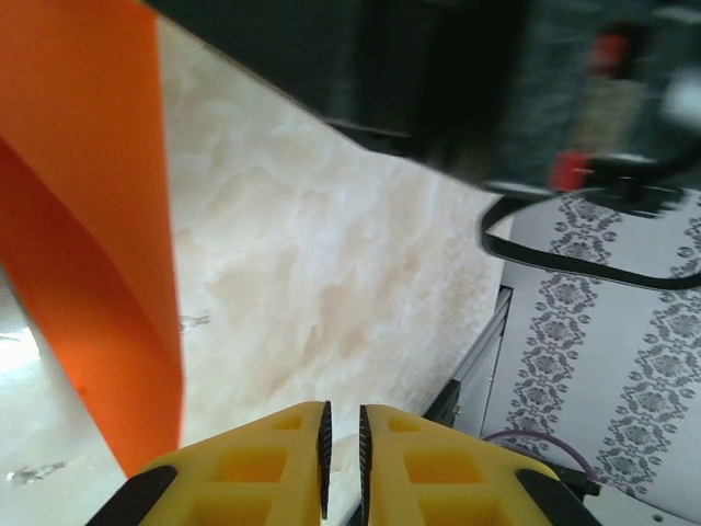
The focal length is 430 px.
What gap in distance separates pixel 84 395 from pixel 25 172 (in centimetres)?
5.9

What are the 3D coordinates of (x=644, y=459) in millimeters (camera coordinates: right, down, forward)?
(421, 269, 595)

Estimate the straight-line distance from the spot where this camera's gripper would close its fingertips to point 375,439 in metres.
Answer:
0.021

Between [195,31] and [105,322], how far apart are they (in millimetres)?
80

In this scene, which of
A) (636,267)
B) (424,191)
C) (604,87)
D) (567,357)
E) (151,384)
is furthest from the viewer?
(567,357)

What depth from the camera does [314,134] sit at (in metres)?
0.164

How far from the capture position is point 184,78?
4.47 inches

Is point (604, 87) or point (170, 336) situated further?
point (170, 336)

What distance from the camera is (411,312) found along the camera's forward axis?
301 mm

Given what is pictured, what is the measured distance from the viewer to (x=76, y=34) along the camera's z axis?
90mm

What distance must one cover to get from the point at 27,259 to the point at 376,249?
0.163 meters

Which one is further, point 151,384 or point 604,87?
point 151,384

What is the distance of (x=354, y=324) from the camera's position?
0.767 feet

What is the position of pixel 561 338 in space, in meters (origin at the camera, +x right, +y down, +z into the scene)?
(0.306, 0.100, 0.600)

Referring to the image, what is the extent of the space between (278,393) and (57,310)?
10.7 cm

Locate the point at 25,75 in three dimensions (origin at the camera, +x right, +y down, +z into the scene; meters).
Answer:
(-0.063, -0.038, 0.085)

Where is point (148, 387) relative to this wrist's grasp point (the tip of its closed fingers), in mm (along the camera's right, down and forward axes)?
(-59, 2, 35)

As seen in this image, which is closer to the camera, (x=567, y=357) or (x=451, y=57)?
(x=451, y=57)

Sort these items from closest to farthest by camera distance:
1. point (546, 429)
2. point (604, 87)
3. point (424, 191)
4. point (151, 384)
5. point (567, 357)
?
point (604, 87)
point (151, 384)
point (424, 191)
point (567, 357)
point (546, 429)

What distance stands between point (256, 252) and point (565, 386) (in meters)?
0.614

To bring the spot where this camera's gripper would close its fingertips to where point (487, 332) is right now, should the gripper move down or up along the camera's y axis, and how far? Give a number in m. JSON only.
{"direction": "down", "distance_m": 0.051}

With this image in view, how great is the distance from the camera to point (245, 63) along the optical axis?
6.5cm

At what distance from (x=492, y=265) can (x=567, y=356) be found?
24.0 cm

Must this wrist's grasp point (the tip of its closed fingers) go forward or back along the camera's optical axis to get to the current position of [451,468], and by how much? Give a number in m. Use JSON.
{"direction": "back", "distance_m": 0.021}

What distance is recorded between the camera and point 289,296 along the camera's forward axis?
0.584 feet

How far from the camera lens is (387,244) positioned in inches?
9.48

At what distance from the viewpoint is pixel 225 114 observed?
0.127 m
